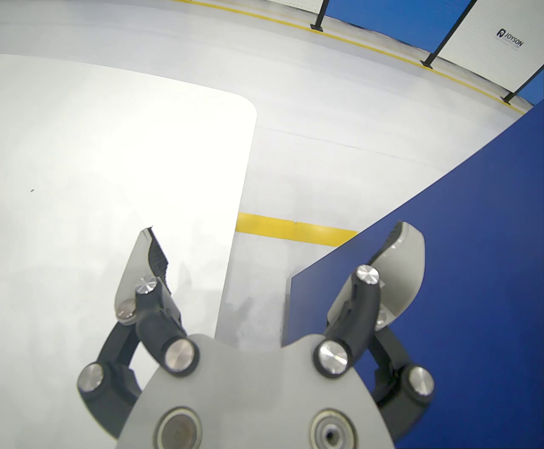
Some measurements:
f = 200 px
The vector from the spot at pixel <199, 240> to the blue panel at <467, 255> has a length of 262 mm.
From where the picture was taken, the spot at pixel <246, 36> is about 1614 mm away.
For the spot at pixel <178, 141> versus the blue panel at <467, 255>, closer to the camera is the blue panel at <467, 255>.
Depth comparison of the spot at pixel <406, 270> and the spot at pixel <130, 39>: the farther is the spot at pixel <130, 39>.
From where the picture was taken, the spot at pixel <289, 78> is about 1453 mm away.
The z-distance from the camera to the spot at pixel <199, 240> is 221 mm.
